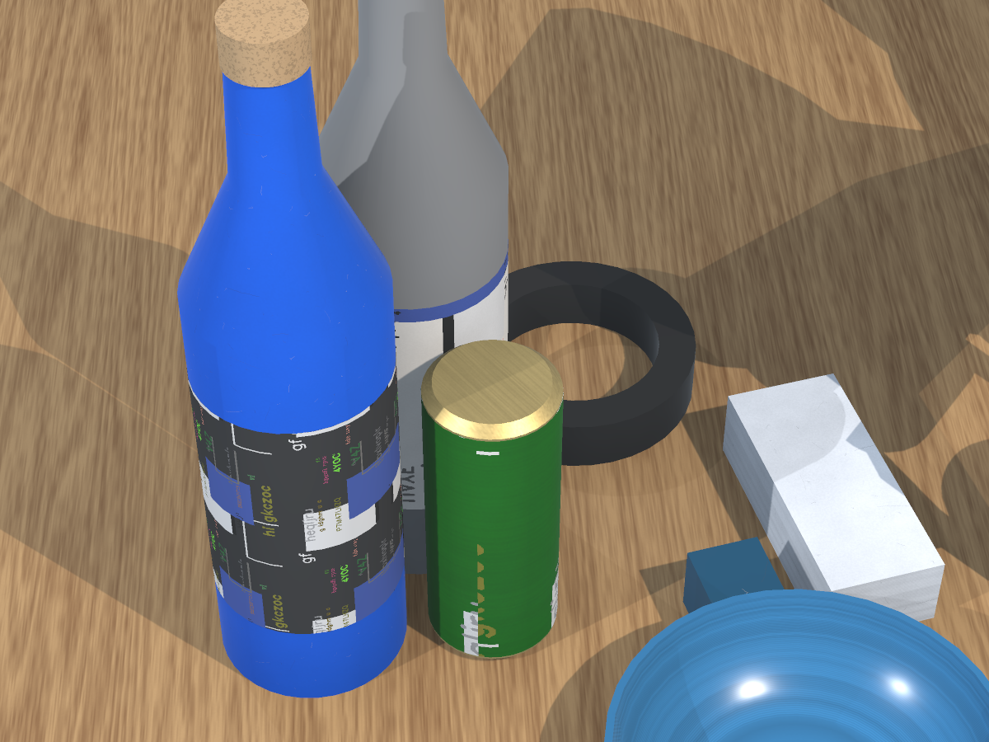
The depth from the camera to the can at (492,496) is 844 millimetres.
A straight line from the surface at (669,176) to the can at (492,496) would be 339 millimetres long.
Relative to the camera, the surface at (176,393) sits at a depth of 1026 millimetres.
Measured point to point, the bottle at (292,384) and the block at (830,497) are 263 millimetres apart.
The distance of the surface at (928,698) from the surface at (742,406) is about 160 millimetres.
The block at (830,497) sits 935 millimetres from the camera.
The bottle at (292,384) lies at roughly 781 millimetres from the camera.
